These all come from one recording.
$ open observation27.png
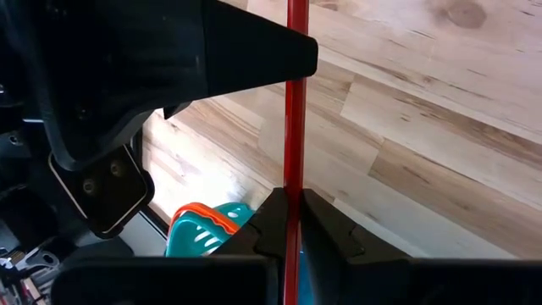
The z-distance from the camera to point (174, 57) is 0.08 meters.
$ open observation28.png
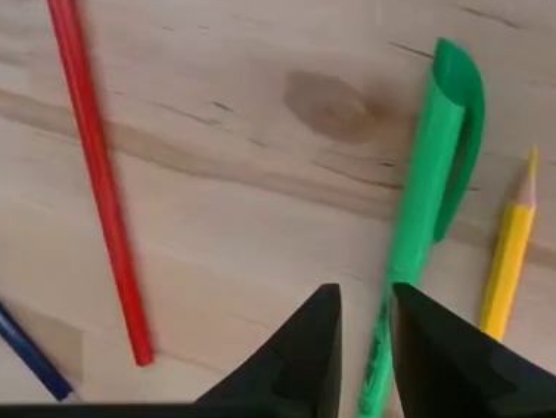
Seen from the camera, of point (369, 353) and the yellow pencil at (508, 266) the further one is point (369, 353).
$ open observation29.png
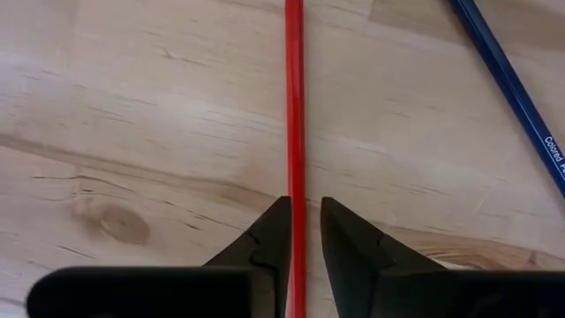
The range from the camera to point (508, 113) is 0.12 meters.
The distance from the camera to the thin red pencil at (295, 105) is 0.12 meters.
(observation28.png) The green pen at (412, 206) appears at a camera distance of 0.13 meters.
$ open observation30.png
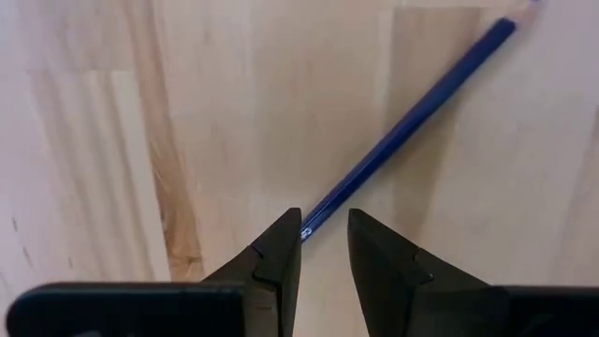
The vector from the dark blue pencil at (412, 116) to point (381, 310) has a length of 0.07 meters.
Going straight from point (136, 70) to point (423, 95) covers 0.11 meters.
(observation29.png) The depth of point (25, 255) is 0.14 meters.
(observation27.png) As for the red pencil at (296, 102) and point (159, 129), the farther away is point (159, 129).
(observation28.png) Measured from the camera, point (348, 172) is 0.14 meters away.
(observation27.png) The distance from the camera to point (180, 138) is 0.46 meters.
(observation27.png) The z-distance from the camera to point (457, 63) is 0.21 meters.
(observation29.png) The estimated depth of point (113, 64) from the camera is 0.13 meters.
